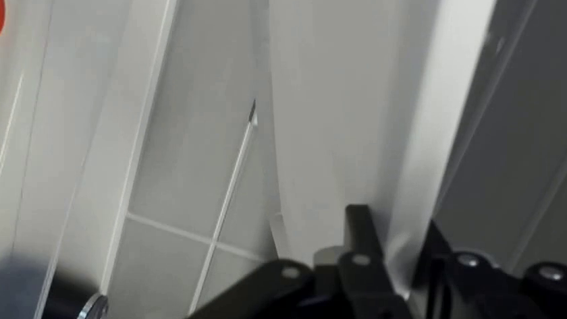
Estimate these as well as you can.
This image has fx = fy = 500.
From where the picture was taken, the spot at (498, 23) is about 47cm away.
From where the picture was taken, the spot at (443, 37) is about 11cm away.
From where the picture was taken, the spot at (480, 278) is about 12cm away.
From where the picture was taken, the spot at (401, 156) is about 13cm away.
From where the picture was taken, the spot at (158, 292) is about 55cm away.
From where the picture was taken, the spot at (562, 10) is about 47cm away.
